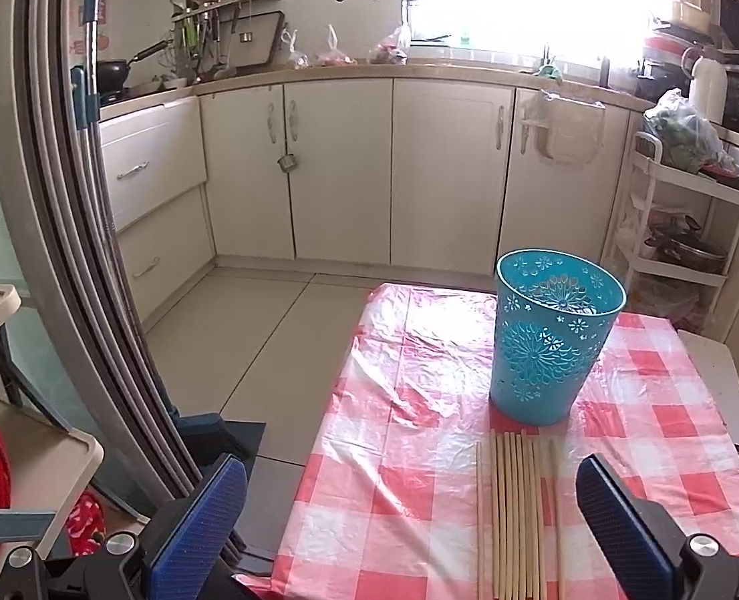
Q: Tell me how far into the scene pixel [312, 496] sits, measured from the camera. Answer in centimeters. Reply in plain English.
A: That's 33.9 cm.
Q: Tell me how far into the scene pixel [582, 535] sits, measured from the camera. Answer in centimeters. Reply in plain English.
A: That's 28.4 cm.
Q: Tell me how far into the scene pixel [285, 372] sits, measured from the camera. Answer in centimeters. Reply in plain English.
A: That's 113.2 cm.
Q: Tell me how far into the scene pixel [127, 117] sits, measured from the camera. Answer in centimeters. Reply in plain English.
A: That's 96.8 cm.
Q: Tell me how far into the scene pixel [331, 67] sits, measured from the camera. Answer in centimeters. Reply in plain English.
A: That's 116.4 cm.
